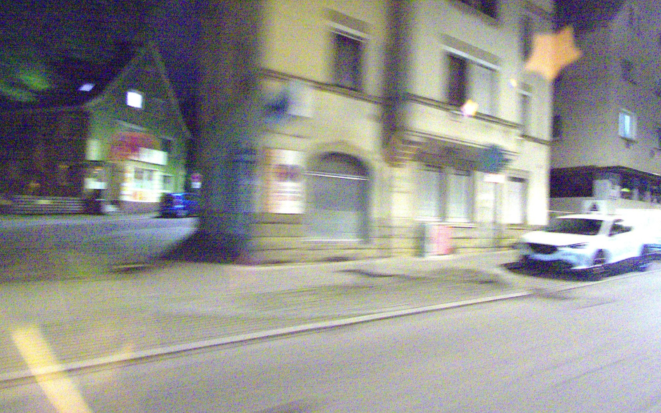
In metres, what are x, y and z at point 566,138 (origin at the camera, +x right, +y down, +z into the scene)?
(12.31, -3.42, 18.42)

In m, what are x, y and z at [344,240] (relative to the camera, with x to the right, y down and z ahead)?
(0.38, 0.90, 9.94)

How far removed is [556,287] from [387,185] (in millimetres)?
4823

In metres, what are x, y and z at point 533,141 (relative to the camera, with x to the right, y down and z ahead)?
(8.09, -2.47, 14.08)

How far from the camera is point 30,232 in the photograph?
1226 cm

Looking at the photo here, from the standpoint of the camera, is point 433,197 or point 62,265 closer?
point 62,265

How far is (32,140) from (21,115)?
84.9 inches

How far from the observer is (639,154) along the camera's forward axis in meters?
18.9

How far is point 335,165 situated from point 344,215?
137cm

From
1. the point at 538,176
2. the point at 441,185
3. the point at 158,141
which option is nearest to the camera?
the point at 441,185

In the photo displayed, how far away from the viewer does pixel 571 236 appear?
28.2ft

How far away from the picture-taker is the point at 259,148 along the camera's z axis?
8584 millimetres

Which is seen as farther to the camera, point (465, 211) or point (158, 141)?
point (158, 141)

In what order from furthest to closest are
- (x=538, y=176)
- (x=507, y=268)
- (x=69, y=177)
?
(x=69, y=177) → (x=538, y=176) → (x=507, y=268)

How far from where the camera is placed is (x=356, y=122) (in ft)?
32.6

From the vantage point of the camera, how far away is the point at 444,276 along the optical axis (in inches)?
308

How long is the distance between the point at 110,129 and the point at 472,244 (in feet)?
82.6

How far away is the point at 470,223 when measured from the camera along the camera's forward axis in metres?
12.2

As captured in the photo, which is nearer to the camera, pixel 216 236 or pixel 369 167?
pixel 369 167

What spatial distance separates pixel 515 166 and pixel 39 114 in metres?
30.4

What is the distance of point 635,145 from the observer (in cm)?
1869

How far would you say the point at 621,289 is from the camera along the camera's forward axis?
281 inches

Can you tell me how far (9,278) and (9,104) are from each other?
27.3 metres
